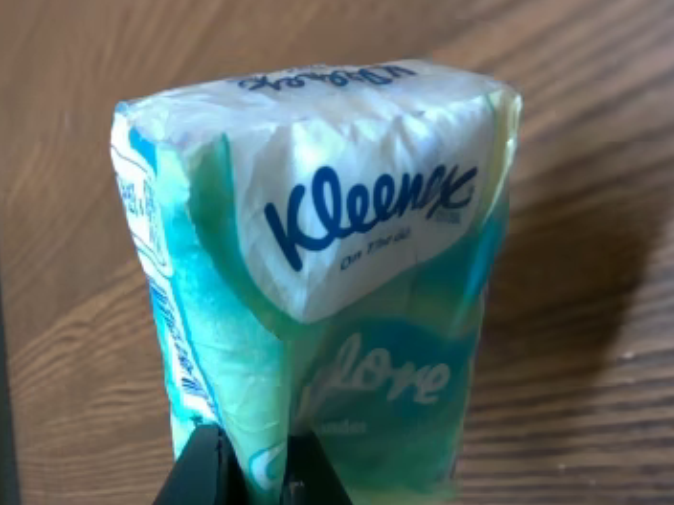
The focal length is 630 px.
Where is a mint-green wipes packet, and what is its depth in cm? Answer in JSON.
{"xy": [311, 175], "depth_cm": 7.4}
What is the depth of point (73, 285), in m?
0.351
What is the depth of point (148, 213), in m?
0.078
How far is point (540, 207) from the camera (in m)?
0.135
